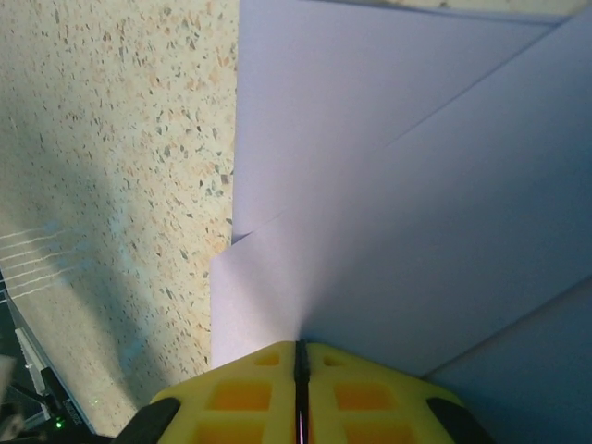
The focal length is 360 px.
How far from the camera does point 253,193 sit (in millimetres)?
90

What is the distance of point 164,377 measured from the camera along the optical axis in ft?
0.574

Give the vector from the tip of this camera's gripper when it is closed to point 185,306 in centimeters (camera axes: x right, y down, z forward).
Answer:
(-4.3, -0.4, 4.3)

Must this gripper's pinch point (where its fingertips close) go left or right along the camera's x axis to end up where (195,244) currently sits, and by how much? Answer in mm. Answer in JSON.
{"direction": "left", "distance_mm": 34}

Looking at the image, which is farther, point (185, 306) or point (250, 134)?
point (185, 306)

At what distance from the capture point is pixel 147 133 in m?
0.119

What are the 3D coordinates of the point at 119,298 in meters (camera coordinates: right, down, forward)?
(-0.092, 0.038, 0.187)

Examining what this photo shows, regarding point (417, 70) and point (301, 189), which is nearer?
point (417, 70)

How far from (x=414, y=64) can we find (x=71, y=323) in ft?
1.073

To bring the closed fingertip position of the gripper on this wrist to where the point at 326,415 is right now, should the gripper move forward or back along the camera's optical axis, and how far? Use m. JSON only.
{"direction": "back", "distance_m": 0.036}

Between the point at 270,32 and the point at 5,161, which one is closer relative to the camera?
the point at 270,32

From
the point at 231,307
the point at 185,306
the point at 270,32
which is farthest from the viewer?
the point at 185,306

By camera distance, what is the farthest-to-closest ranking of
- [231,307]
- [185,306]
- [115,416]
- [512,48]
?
1. [115,416]
2. [185,306]
3. [231,307]
4. [512,48]

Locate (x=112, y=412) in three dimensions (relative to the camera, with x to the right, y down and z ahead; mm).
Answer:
(-145, 146, 280)

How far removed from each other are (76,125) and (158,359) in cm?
11.5

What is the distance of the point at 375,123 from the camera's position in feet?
0.206

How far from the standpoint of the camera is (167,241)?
13.0 cm

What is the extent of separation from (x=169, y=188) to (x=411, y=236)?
8.4 cm

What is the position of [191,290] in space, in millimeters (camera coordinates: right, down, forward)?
(-37, 23, 128)

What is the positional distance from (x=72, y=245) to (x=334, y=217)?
20.9cm

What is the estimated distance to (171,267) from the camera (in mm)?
134

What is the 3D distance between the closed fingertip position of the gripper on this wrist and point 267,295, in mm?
19

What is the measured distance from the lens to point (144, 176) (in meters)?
0.128

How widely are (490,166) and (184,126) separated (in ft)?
0.266

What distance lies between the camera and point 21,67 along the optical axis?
0.629 ft

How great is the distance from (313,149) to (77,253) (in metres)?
0.203

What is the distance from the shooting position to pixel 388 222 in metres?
0.066
